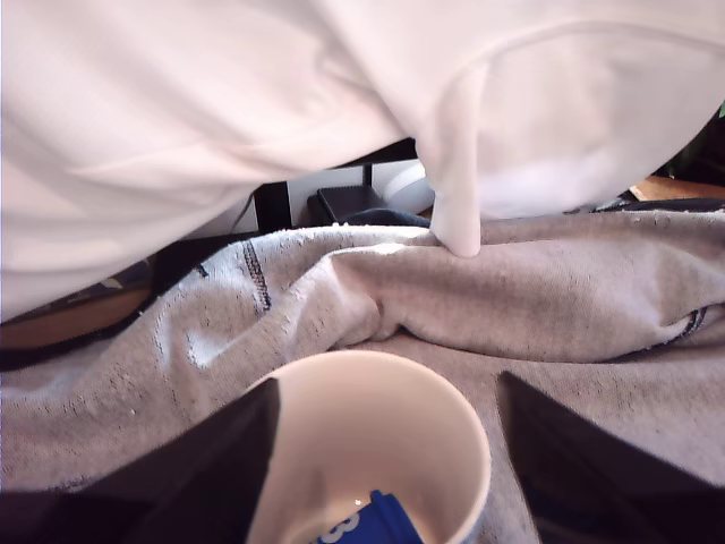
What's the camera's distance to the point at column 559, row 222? 0.34 metres.
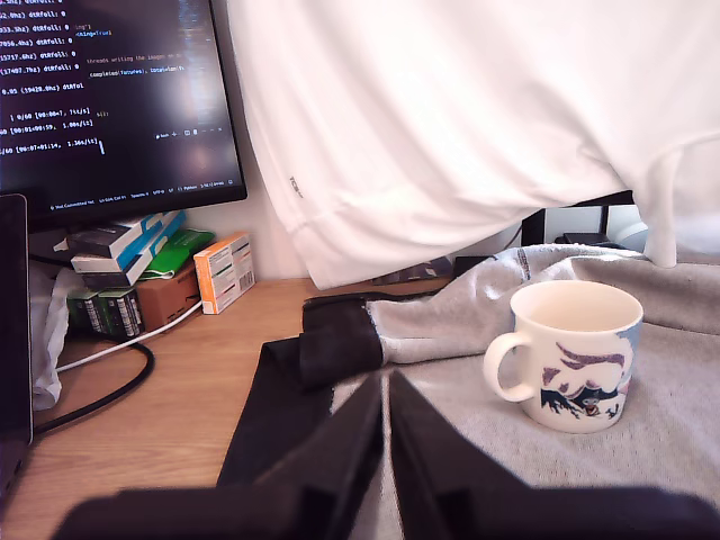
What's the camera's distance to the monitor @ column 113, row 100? 0.55 metres.
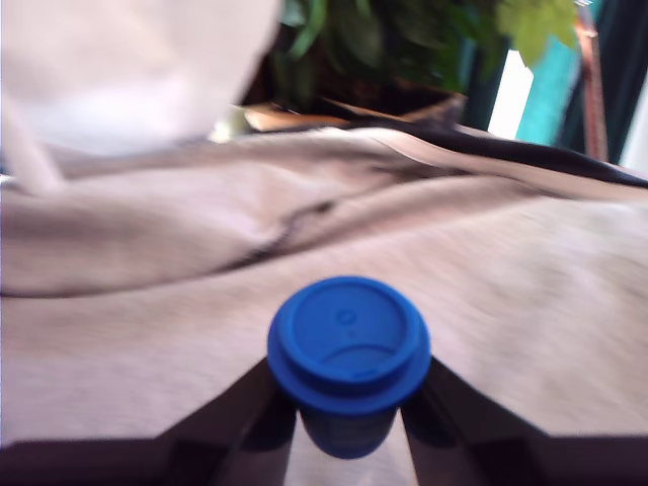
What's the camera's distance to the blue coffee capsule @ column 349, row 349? 0.09 metres.
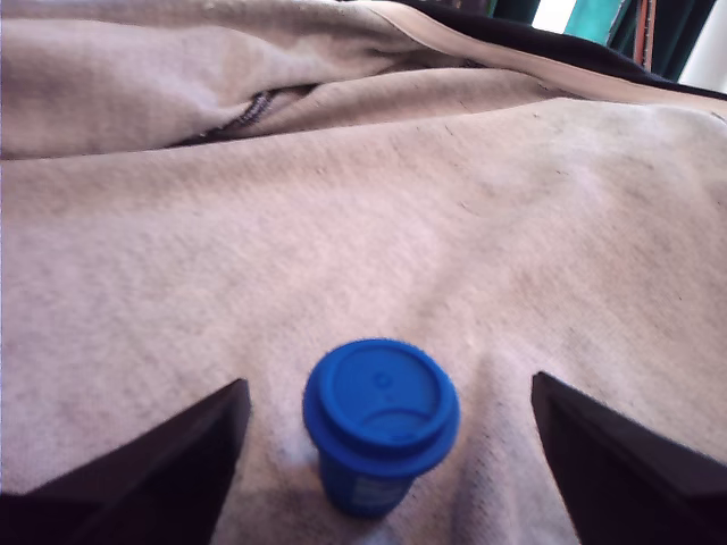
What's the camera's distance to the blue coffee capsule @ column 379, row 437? 0.11 metres.
